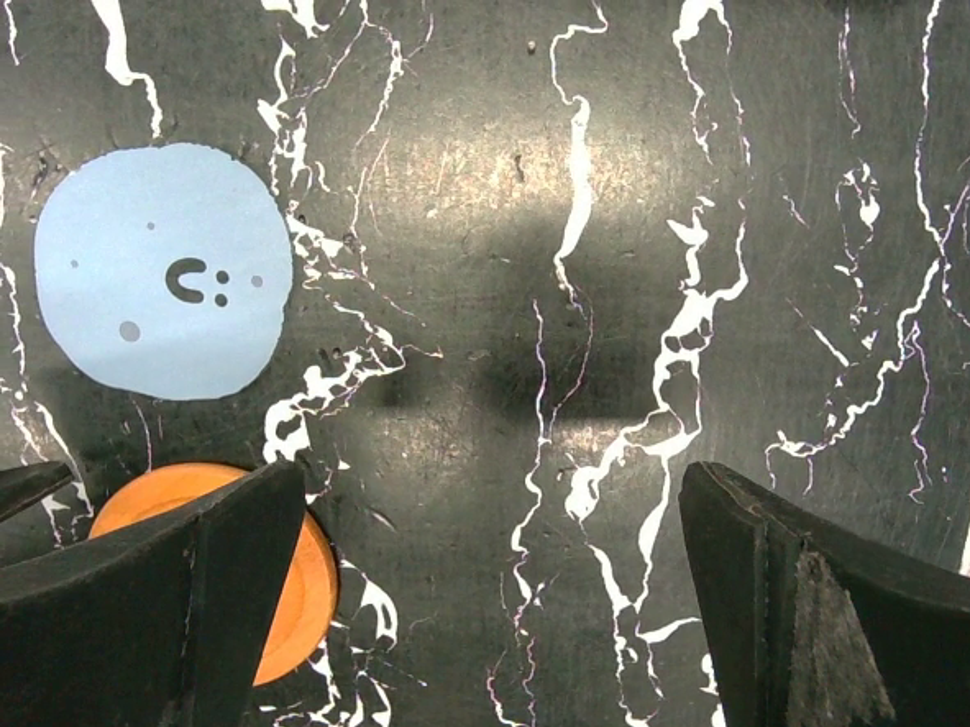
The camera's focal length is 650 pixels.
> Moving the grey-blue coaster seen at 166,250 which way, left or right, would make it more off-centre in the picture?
Left
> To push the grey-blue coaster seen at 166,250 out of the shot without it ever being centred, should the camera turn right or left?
Right
